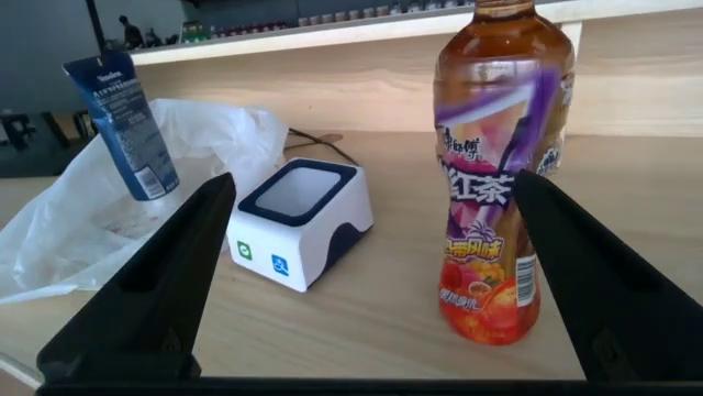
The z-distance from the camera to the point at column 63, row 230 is 0.404 metres.
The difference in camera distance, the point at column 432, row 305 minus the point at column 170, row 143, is -0.245 metres.
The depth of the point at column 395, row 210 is 0.395 metres.
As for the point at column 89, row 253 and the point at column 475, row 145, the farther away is the point at column 89, row 253.
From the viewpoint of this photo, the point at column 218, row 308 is 0.304 metres away.
